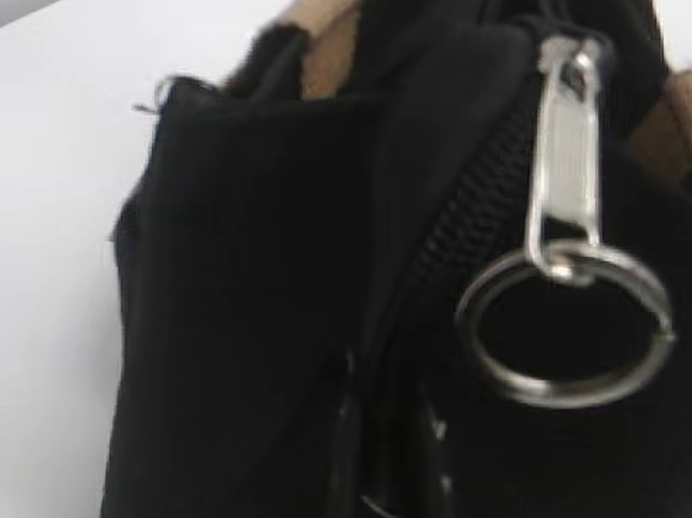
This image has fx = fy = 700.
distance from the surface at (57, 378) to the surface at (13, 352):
0.02 m
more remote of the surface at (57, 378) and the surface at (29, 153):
the surface at (29, 153)
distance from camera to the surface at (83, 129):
0.34 m
